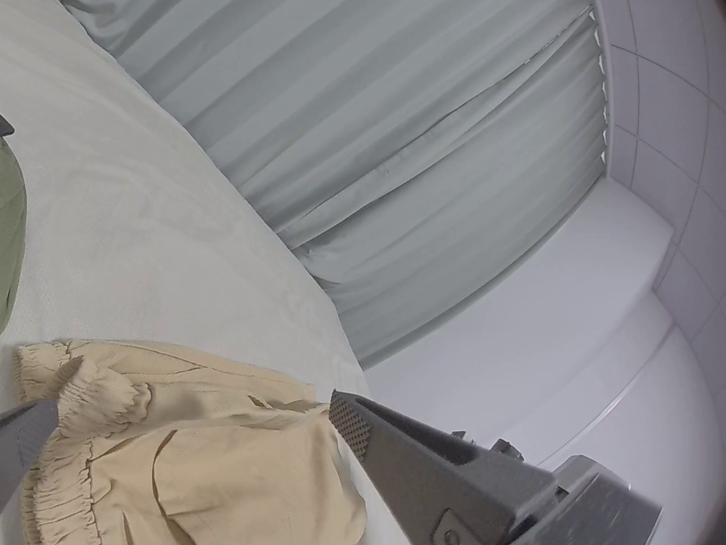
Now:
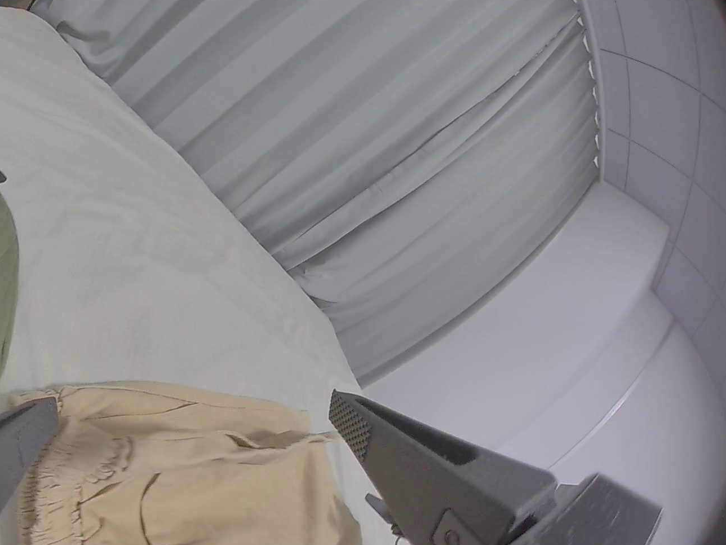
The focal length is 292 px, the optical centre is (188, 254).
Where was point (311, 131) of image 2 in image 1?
[318, 108]
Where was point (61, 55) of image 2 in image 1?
[65, 26]
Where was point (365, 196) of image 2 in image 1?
[371, 176]
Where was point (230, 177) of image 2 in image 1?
[235, 154]
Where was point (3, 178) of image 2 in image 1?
[10, 130]
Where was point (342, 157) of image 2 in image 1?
[350, 136]
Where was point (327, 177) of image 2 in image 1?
[334, 156]
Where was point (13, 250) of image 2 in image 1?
[20, 198]
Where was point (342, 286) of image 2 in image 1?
[346, 267]
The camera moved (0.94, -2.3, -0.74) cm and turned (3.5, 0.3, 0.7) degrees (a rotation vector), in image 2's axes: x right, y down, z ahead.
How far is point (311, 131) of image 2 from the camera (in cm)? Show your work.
Same point in image 1: (318, 108)
Lens distortion: too large to triangulate
Depth ≈ 101.4 cm
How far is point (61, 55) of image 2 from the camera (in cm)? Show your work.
Same point in image 1: (65, 26)
Lens distortion: too large to triangulate
Depth ≈ 66.4 cm
